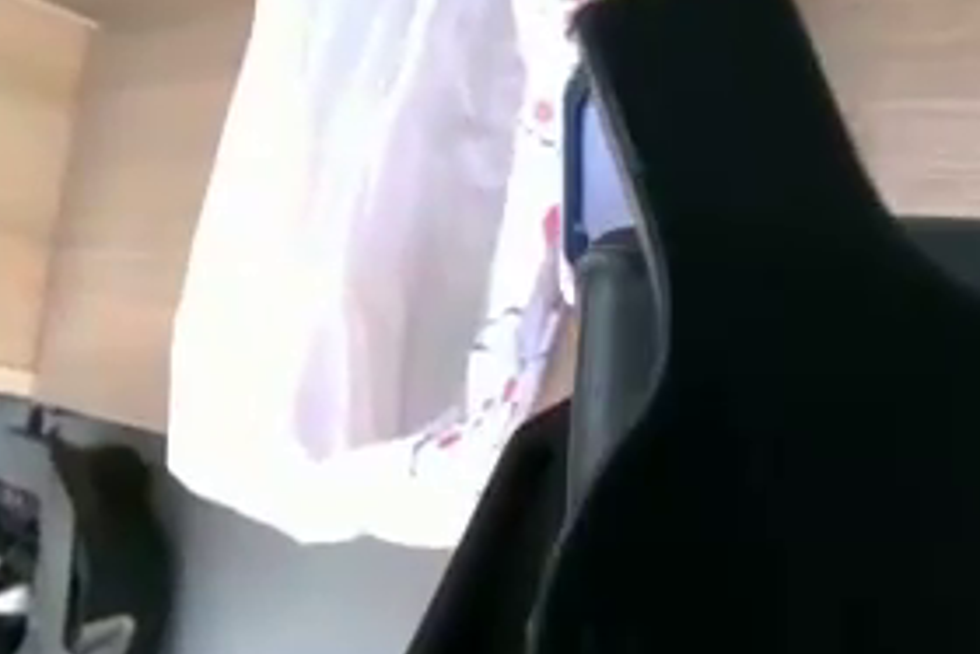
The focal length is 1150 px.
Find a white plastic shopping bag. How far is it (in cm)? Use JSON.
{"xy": [372, 292], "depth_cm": 67.7}
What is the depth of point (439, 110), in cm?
66.8
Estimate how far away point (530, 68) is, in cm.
63.2
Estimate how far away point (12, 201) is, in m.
0.98
